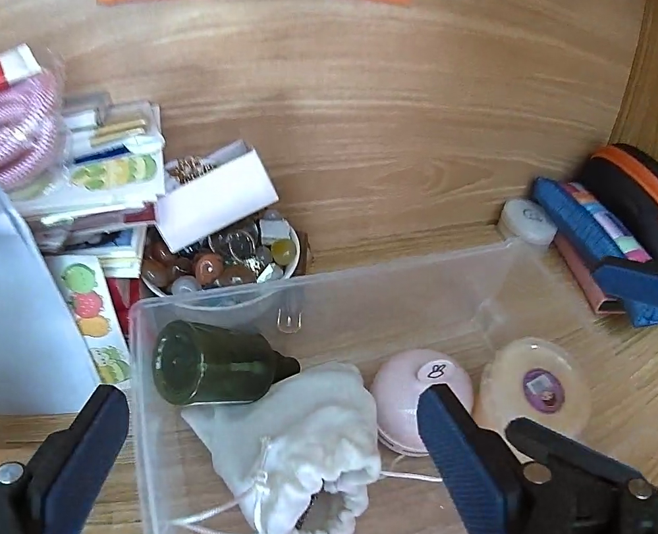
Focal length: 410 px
Question: Identify the one closer to the camera: point 472,334 or point 392,456.
Answer: point 392,456

Question: Is point 204,129 further back in the scene than point 359,401? Reply YES or NO.
Answer: YES.

Question: What distance separates point 367,512 from the camera? Measure in centimeters. Just the number.
Answer: 19.3

Question: How far off is point 410,471 from whoever took this picture? Measure in centimeters. Just the number.
Answer: 21.2

